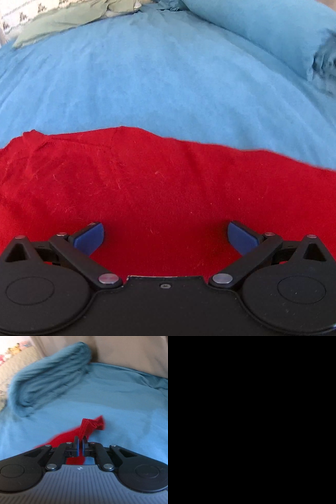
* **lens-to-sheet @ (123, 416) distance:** 7.4 in.
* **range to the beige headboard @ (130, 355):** 12.2 in.
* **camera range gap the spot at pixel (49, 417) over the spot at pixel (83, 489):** 10.1 in.
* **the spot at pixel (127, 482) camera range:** 1.6 in.
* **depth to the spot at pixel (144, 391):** 8.7 in.
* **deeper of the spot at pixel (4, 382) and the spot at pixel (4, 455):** The spot at pixel (4, 382).
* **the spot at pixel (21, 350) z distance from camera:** 40.4 in.
